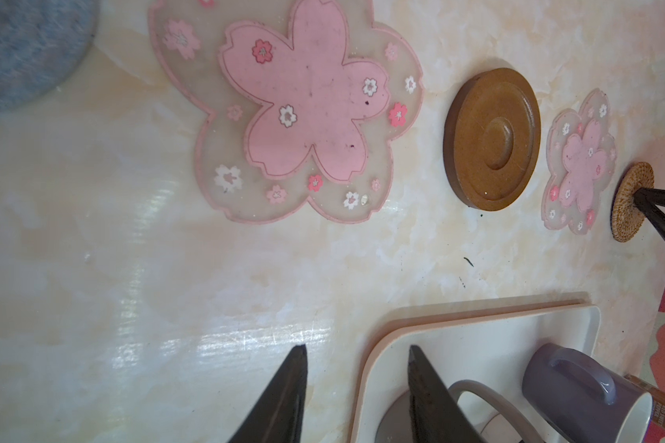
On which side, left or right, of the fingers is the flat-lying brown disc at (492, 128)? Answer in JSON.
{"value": "right"}
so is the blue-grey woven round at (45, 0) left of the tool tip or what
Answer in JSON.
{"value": true}
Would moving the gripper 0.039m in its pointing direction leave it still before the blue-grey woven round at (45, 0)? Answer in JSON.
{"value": true}
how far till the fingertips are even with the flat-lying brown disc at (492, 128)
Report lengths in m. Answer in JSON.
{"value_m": 0.165}
